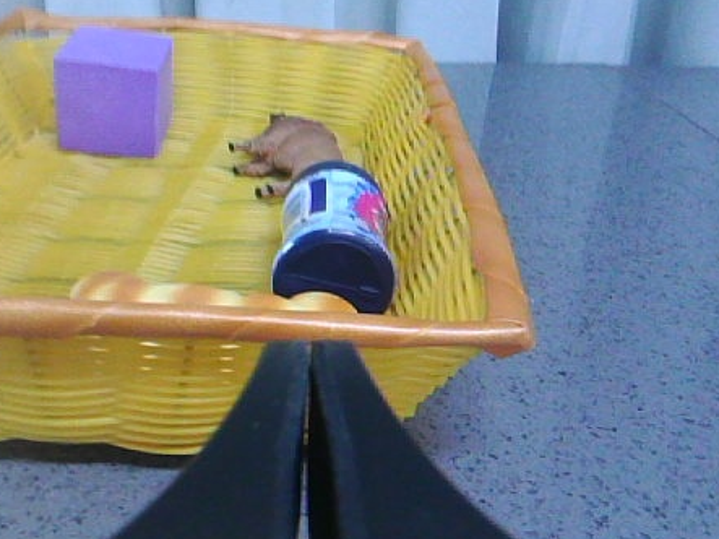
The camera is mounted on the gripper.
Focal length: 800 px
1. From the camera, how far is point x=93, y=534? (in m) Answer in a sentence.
Measured from the camera, point x=93, y=534 is 0.241 metres away.
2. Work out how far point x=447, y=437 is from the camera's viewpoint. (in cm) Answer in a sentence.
Point x=447, y=437 appears at a camera distance of 28.9 centimetres.
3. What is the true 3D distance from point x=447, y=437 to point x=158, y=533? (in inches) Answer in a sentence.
A straight line from point x=447, y=437 to point x=158, y=533 would be 9.0 inches long.
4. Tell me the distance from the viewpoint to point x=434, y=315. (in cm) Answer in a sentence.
Point x=434, y=315 lies at roughly 27.2 centimetres from the camera.
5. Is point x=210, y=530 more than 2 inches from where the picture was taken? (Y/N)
Y
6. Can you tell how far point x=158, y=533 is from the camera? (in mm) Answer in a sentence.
The camera is separated from point x=158, y=533 by 68 millimetres.
